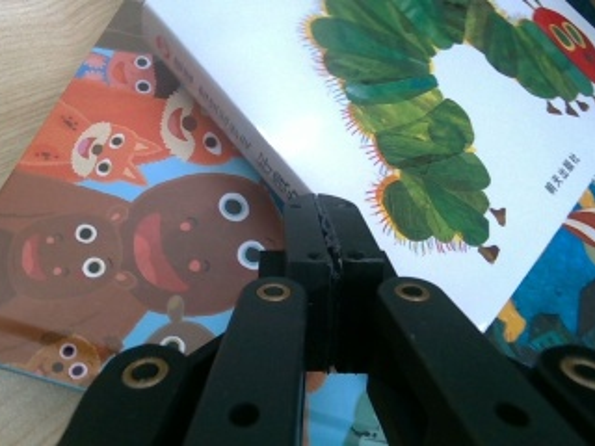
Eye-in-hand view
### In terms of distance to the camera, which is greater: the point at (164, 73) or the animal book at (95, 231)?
The farther one is the point at (164, 73).

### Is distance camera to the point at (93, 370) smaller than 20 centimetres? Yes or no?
Yes.

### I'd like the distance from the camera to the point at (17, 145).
The point at (17, 145) sits about 12.8 centimetres away.

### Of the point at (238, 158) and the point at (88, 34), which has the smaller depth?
the point at (238, 158)

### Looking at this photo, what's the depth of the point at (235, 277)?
11.5 centimetres or so.

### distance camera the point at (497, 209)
Depth: 12.0 centimetres.

